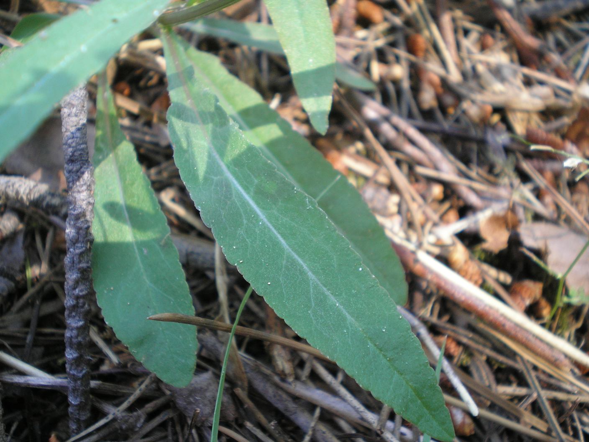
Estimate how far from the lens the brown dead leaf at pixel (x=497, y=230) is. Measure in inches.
Approximately 6.5 in.

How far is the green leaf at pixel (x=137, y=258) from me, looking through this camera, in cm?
About 12.9 cm.

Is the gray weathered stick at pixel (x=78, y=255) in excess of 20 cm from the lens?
No

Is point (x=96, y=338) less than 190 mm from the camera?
Yes

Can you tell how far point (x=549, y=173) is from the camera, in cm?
17.6 cm or so.

